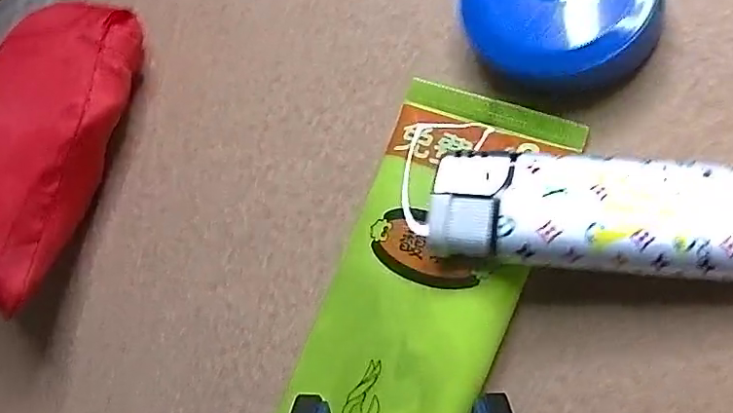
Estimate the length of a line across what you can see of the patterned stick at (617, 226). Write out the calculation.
Actual size: about 2.2 cm
Edges: (614, 273), (623, 159)
Size in pixels = sqrt((623 - 614)^2 + (273 - 159)^2) = 114 px
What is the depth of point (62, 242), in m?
0.188
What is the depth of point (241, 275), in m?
0.167
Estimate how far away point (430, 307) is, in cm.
12.4
